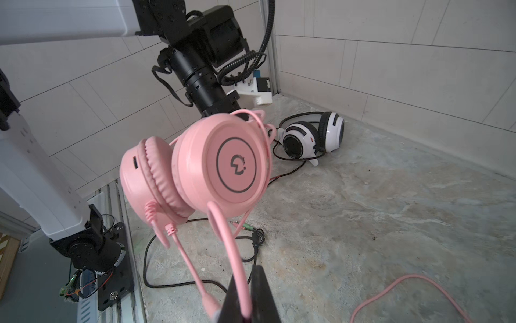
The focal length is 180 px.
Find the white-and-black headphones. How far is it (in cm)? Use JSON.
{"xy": [303, 139], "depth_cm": 45.1}
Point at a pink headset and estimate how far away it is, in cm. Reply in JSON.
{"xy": [210, 175], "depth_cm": 15.3}
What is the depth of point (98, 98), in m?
0.528
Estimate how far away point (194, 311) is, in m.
0.340
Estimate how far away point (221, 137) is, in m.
0.158
